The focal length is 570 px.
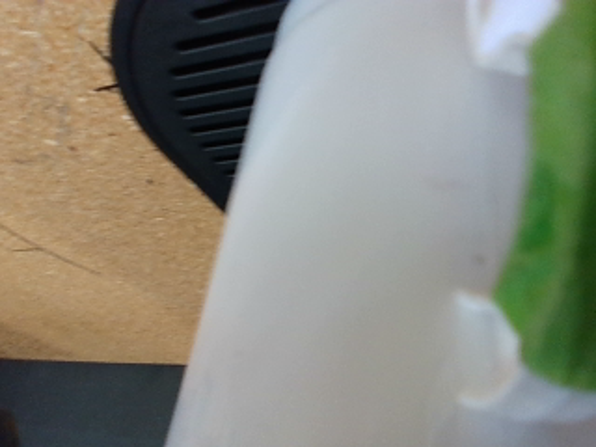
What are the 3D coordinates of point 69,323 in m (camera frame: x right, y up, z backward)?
(-0.186, -0.079, -0.450)

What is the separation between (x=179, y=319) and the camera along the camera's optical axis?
1.311ft

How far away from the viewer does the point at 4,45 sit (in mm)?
173

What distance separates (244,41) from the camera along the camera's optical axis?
11.7 centimetres

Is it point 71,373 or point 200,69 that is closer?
point 200,69

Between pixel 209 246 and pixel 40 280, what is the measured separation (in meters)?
0.15

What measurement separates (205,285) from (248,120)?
209 mm

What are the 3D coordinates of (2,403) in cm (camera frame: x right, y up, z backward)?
(-31.5, -18.7, -59.1)

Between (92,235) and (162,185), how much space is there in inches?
3.08

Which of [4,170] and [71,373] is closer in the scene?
[4,170]

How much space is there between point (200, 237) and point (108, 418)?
33.6 centimetres

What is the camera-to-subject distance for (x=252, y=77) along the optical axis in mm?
125

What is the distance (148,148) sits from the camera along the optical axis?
212 millimetres

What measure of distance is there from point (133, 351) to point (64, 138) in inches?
12.99

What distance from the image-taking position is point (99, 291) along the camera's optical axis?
0.37 meters

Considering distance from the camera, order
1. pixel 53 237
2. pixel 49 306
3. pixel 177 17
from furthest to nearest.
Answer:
pixel 49 306
pixel 53 237
pixel 177 17

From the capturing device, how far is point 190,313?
1.262ft

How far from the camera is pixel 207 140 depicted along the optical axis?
149 millimetres

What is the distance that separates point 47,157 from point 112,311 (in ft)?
0.66

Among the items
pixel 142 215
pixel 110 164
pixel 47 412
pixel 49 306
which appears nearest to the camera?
pixel 110 164

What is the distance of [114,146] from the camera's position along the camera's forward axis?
214mm

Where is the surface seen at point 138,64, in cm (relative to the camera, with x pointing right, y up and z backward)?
(-3.7, 3.5, -12.6)

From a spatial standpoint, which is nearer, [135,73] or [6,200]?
[135,73]
